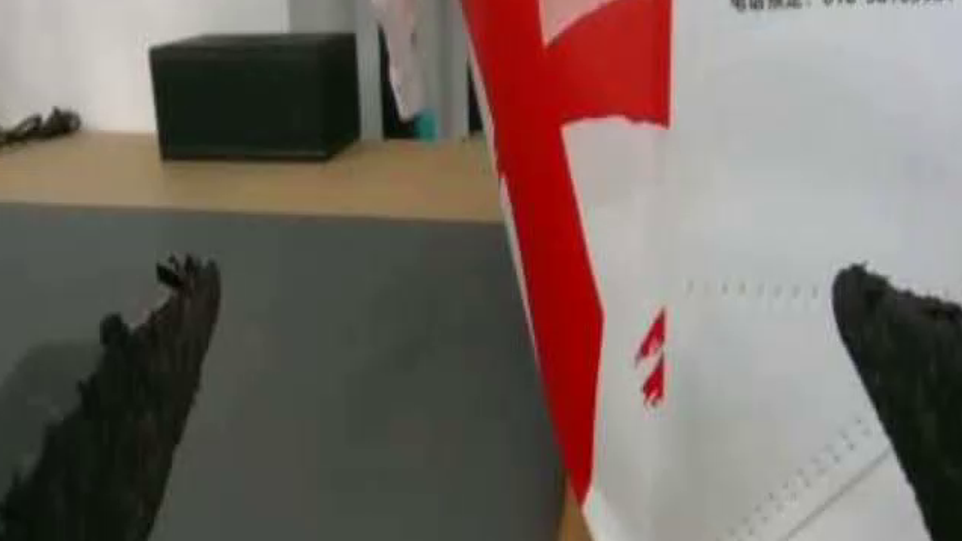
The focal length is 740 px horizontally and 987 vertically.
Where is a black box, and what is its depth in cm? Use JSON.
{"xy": [237, 95], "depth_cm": 79.5}
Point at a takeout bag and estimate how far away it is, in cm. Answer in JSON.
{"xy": [817, 9], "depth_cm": 21.3}
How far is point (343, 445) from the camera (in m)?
0.382
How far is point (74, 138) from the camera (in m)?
0.943
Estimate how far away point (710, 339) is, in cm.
23.6
